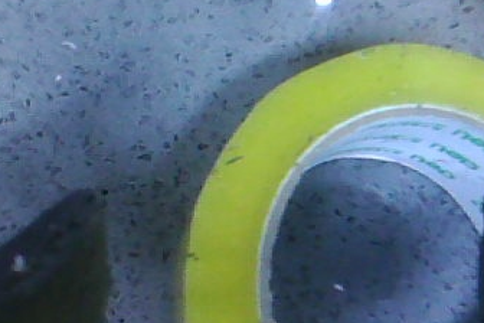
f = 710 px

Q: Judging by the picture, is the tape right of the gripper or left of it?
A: Right
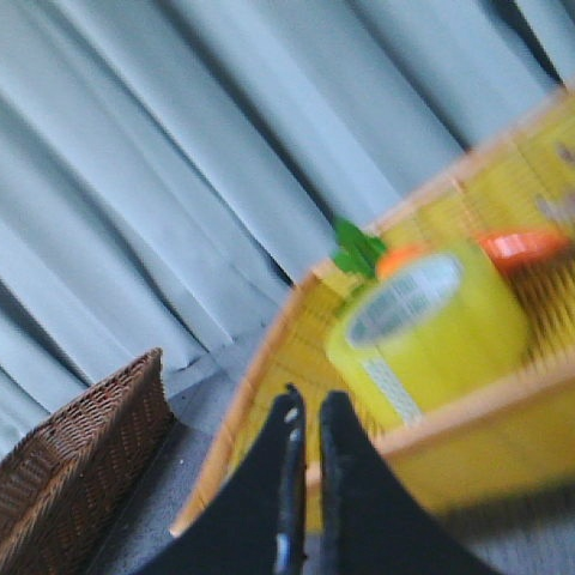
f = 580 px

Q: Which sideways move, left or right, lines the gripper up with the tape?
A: Right
